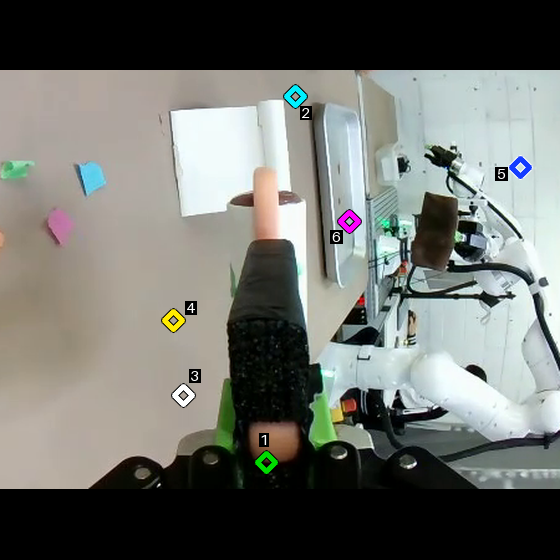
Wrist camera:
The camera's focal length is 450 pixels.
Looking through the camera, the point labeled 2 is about 698 millimetres away.
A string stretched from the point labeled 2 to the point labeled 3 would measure 506 millimetres.
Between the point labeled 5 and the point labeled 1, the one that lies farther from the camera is the point labeled 5.
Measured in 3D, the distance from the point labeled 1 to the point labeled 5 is 3980 millimetres.
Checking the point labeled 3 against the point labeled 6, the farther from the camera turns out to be the point labeled 6.
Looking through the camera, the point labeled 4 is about 419 millimetres away.
